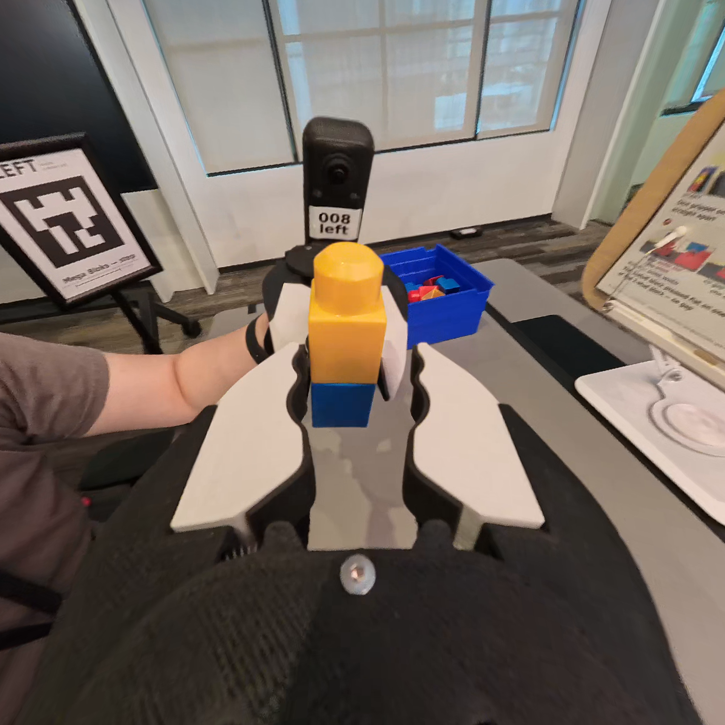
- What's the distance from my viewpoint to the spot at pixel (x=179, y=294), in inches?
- 100.0 in
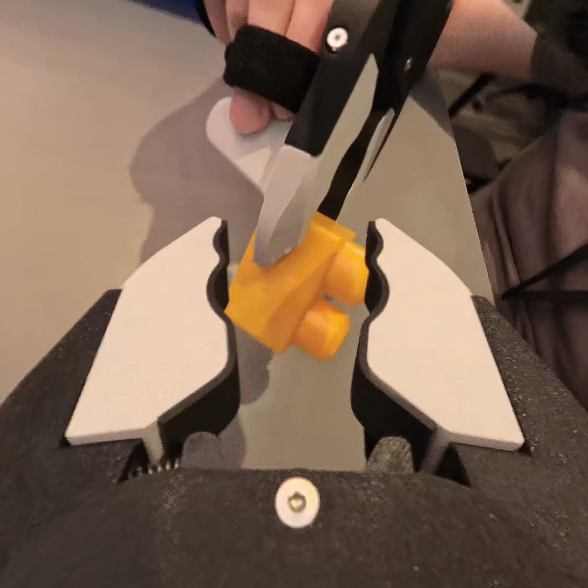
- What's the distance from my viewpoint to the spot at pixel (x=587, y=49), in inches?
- 4.8 in
